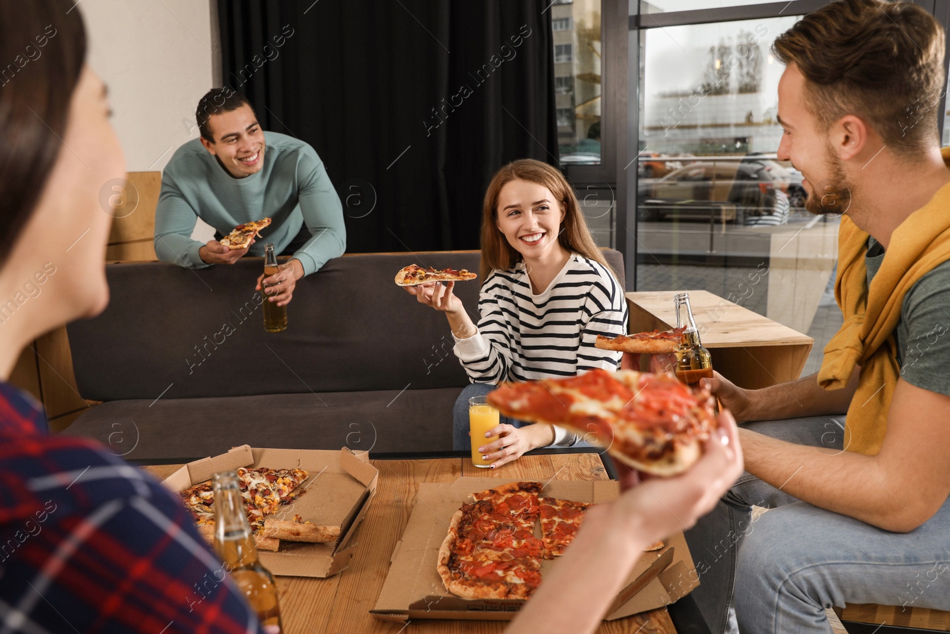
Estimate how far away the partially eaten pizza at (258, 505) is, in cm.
146.4
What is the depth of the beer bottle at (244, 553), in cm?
88.8
